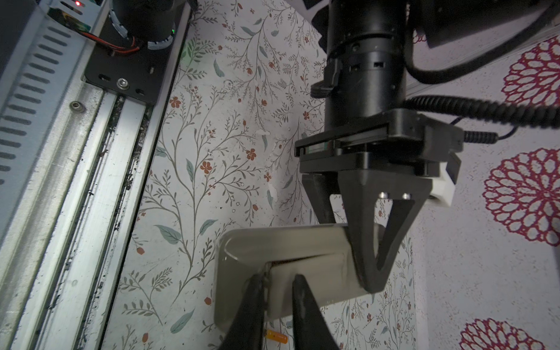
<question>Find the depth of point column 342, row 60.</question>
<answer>Roughly 0.140 metres</answer>
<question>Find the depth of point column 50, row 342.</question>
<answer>Roughly 0.184 metres</answer>
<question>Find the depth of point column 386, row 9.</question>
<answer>Roughly 0.129 metres</answer>
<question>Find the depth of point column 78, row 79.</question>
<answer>Roughly 0.219 metres</answer>
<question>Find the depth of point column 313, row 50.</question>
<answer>Roughly 0.476 metres</answer>
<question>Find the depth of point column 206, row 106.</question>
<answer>Roughly 0.301 metres</answer>
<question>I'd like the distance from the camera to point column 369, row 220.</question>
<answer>Roughly 0.123 metres</answer>
